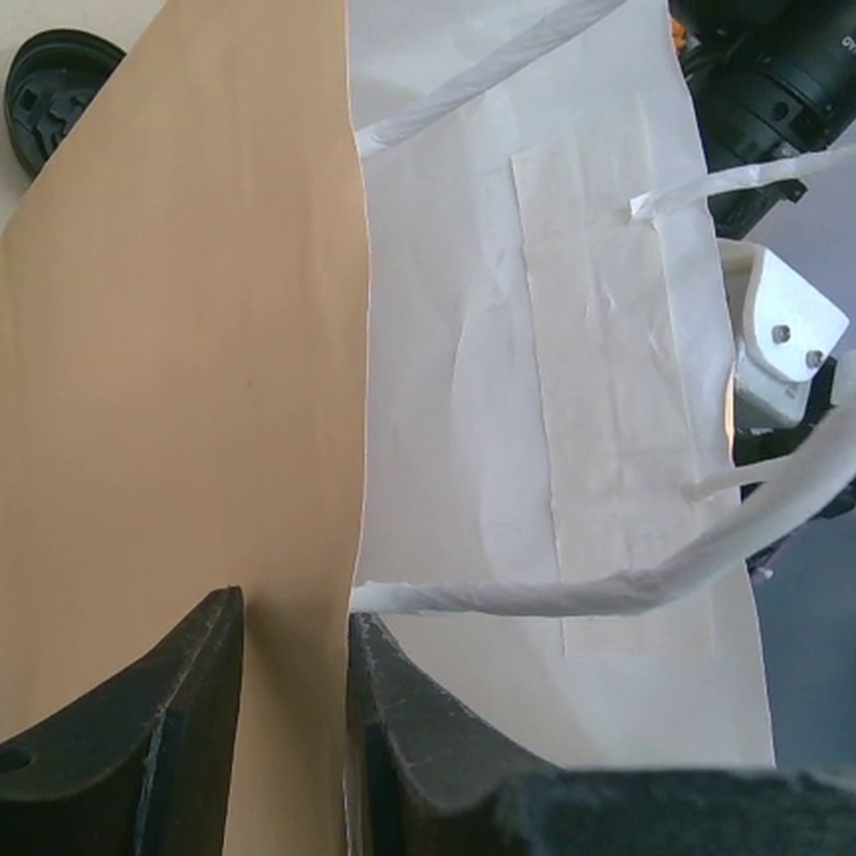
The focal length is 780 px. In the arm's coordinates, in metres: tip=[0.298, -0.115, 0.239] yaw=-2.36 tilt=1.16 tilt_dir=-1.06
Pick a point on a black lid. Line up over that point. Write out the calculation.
Black lid: pixel (62, 68)
Going straight down, the gripper lands at: (289, 609)
Offset right in the image ≈ -0.015 m
Offset up in the image ≈ 0.281 m
Image right, in the arm's axes = (cos(yaw), sin(yaw)) = (cos(-2.36), sin(-2.36)) = (-0.710, -0.704)
Image up, in the arm's axes = (-sin(yaw), cos(yaw)) = (0.704, -0.710)
Move = offset right × image right + offset up × image up = -0.015 × (-0.710, -0.704) + 0.281 × (0.704, -0.710) = (0.208, -0.189) m
New position = tip + move = (0.298, -0.115) + (0.208, -0.189) = (0.506, -0.304) m
Length of the move = √(0.208² + (-0.189)²) = 0.281 m
Lined up before the move (within 0.02 m)? 0.281 ≥ 0.02, so no
